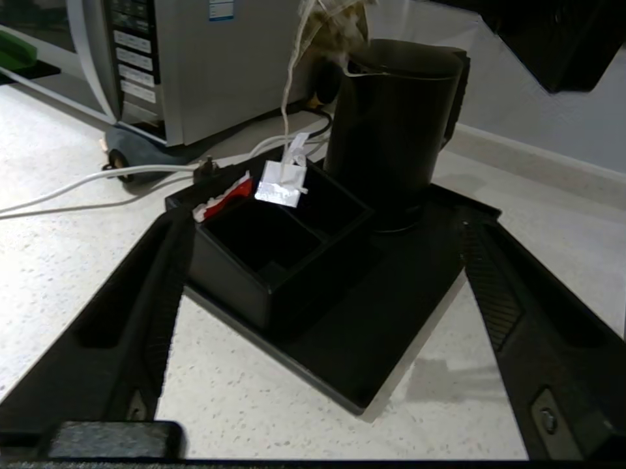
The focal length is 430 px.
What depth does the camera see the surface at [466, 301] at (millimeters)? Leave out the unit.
422
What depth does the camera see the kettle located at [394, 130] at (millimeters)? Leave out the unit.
429
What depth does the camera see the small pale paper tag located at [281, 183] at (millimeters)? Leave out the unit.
406
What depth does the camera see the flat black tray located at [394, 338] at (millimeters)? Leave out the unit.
363
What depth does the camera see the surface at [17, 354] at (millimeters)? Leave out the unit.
310
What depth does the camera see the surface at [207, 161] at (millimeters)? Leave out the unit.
551
